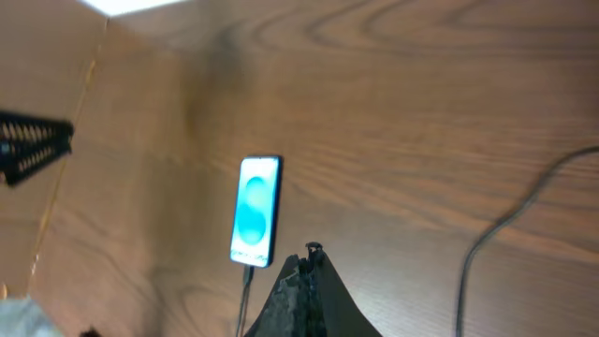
**Question:** For this image, determine the depth of the phone.
**Answer:** 445 mm

